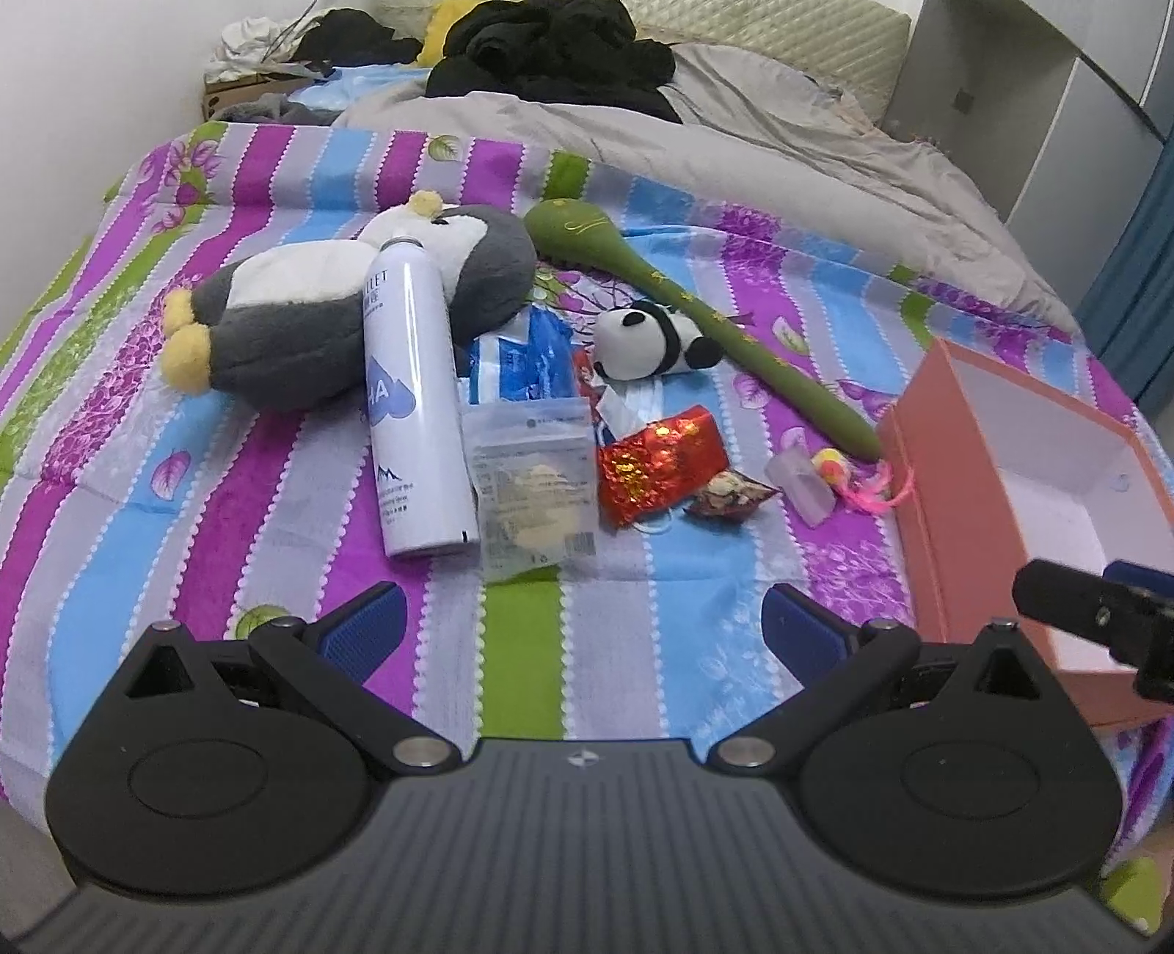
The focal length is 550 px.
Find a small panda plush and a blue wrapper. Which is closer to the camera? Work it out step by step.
Small panda plush: pixel (652, 340), depth ~ 43.0 cm
Blue wrapper: pixel (531, 357), depth ~ 37.9 cm
Comparison: 37.9 < 43.0
Closer to the camera: blue wrapper
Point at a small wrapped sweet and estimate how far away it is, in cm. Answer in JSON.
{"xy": [729, 495], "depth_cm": 36.5}
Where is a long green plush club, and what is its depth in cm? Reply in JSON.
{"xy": [704, 315], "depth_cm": 49.9}
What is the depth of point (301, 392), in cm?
34.0
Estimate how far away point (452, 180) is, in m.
0.572
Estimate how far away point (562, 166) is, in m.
0.589
